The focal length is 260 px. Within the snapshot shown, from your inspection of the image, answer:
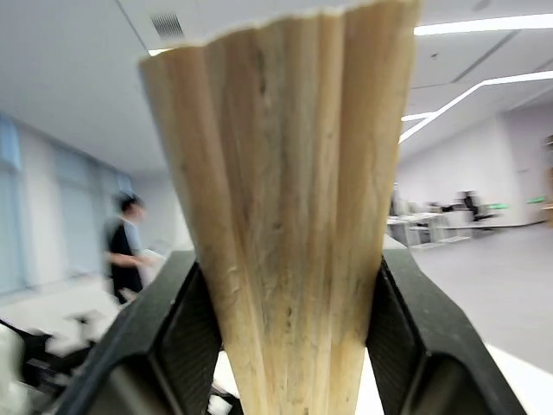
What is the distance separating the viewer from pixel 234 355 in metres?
0.081

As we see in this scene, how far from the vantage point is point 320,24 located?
0.046 m

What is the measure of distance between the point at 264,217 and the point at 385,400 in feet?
0.182

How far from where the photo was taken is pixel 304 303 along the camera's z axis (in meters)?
0.070

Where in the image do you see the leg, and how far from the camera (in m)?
(294, 216), 0.060 m

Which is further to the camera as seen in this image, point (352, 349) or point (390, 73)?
point (352, 349)

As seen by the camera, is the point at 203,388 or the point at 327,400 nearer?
the point at 203,388

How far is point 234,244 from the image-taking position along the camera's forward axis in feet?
0.211

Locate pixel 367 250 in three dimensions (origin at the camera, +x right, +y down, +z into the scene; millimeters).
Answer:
(20, 7, 65)

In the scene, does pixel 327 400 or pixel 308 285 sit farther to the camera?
pixel 327 400

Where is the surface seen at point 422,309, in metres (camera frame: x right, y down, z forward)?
(0.030, 0.019, 0.057)

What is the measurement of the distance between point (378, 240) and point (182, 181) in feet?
0.161

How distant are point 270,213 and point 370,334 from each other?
4.7 centimetres

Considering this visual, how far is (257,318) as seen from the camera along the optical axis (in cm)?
7.3

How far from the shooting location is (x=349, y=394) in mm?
93

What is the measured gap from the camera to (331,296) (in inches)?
2.75

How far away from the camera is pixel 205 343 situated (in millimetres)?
71

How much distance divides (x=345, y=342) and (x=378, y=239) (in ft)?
0.115
